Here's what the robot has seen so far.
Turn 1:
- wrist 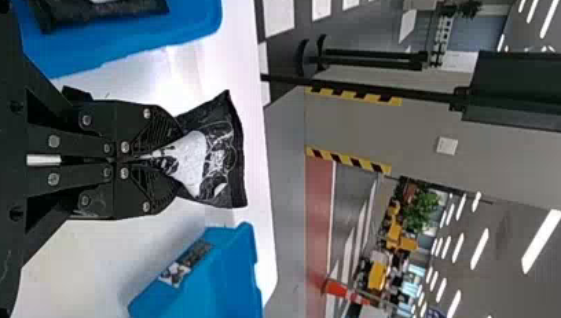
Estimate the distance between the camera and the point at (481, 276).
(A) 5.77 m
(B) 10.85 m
A
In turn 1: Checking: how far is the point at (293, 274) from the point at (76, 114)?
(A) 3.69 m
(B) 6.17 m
A
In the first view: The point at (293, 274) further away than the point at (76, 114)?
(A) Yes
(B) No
A
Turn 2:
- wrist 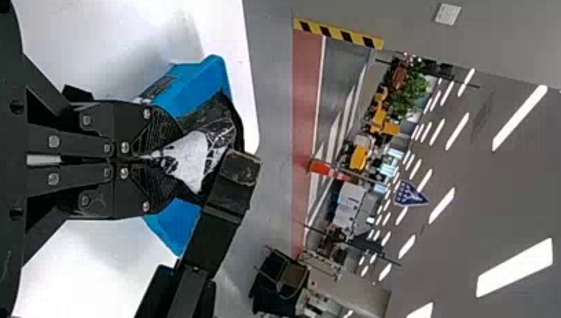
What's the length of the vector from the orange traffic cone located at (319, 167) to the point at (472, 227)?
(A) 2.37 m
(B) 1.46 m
A
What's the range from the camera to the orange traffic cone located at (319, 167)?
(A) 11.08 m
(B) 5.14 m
B
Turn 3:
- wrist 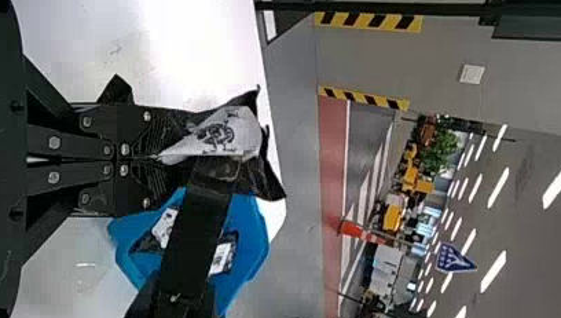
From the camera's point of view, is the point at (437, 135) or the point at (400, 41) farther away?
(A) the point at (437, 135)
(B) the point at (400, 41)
A
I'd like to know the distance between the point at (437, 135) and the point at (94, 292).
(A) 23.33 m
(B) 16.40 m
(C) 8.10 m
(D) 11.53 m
D
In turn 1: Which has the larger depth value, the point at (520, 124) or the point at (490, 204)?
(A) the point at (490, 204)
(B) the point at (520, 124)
A
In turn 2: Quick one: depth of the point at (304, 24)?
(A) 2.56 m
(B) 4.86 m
A
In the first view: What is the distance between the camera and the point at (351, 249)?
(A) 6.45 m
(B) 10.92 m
A
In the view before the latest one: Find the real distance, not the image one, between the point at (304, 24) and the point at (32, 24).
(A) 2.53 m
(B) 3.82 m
A
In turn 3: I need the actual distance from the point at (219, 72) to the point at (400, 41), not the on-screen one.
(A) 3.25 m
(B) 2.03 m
B
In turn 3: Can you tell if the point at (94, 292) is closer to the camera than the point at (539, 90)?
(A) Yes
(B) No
A
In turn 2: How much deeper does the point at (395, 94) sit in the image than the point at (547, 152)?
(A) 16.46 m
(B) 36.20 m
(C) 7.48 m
C
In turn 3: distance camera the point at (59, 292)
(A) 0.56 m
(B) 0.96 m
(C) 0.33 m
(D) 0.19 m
C
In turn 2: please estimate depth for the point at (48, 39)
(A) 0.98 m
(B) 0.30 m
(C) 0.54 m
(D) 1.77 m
B
